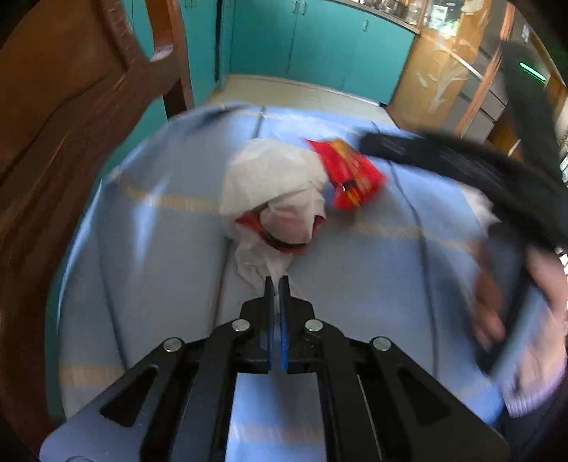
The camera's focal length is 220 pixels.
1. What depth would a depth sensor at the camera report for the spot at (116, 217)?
~0.135 m
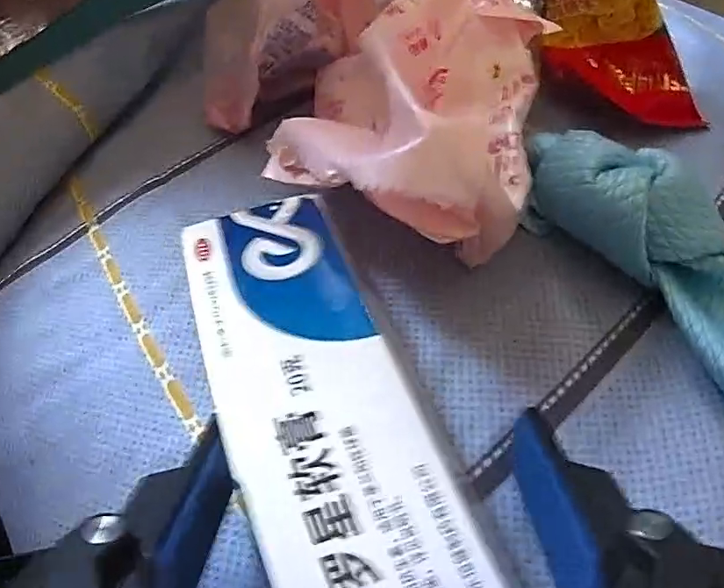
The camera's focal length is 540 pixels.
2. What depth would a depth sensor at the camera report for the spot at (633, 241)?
~0.123 m
